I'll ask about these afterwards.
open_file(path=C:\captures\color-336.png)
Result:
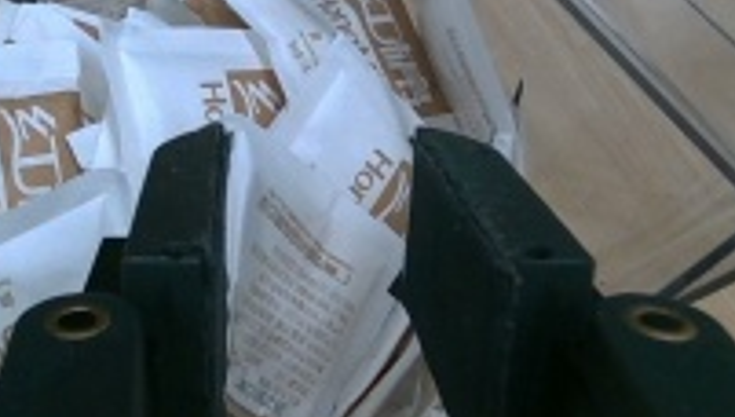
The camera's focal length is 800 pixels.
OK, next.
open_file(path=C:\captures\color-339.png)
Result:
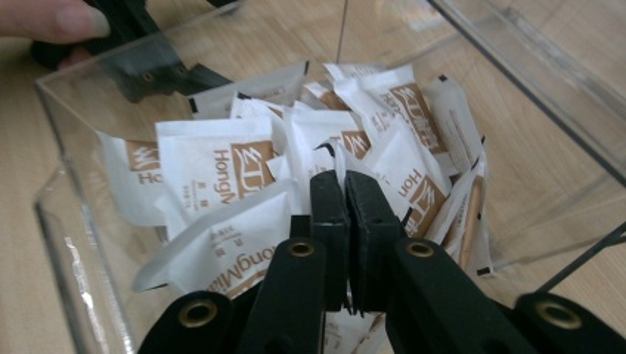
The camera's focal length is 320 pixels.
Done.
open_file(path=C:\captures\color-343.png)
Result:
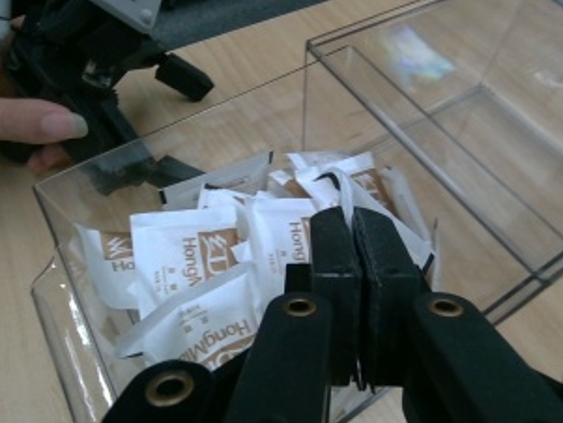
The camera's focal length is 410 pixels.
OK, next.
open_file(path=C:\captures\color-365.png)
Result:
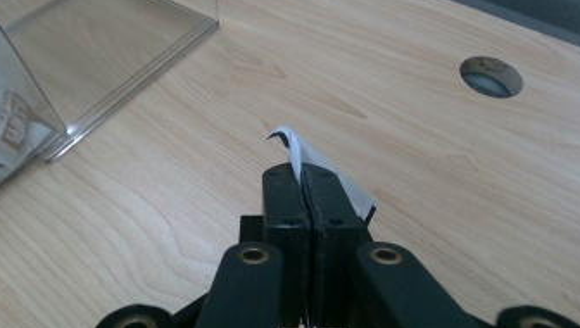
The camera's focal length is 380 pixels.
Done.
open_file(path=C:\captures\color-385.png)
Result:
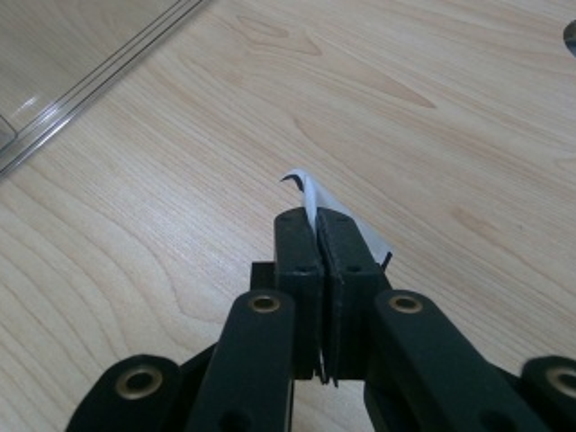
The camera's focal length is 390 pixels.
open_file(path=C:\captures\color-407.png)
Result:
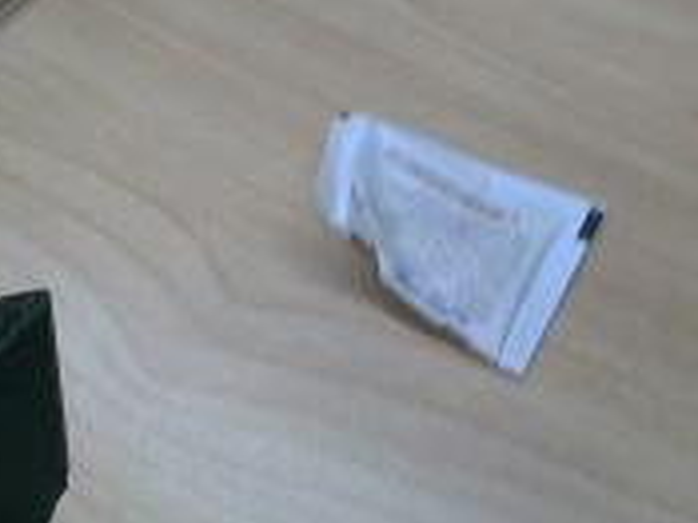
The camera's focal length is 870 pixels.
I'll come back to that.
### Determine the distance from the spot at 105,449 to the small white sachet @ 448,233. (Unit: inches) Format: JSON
{"value_in": 3.5}

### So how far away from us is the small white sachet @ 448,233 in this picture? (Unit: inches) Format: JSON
{"value_in": 7.8}

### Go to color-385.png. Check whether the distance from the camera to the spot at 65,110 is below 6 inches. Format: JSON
{"value": false}

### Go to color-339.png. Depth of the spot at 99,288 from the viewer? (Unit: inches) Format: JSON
{"value_in": 3.6}

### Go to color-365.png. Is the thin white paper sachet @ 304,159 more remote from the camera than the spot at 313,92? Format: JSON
{"value": false}

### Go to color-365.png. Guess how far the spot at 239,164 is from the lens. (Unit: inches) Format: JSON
{"value_in": 10.0}

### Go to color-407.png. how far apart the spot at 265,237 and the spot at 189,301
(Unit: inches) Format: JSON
{"value_in": 0.9}

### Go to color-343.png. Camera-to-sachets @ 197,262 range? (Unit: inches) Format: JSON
{"value_in": 7.5}

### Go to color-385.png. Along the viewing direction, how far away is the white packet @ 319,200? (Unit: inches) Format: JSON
{"value_in": 4.9}

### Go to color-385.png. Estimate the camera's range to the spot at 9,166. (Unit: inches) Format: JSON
{"value_in": 7.4}

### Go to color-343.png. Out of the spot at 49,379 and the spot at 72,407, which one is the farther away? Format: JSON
{"value": "spot at 49,379"}

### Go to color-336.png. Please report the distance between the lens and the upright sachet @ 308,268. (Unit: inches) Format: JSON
{"value_in": 6.4}

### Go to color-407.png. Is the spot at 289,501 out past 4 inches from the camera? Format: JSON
{"value": true}

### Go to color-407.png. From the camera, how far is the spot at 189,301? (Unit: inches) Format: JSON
{"value_in": 7.9}

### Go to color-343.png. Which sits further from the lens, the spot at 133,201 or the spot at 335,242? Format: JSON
{"value": "spot at 133,201"}

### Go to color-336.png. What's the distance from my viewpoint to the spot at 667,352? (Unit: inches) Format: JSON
{"value_in": 2.8}

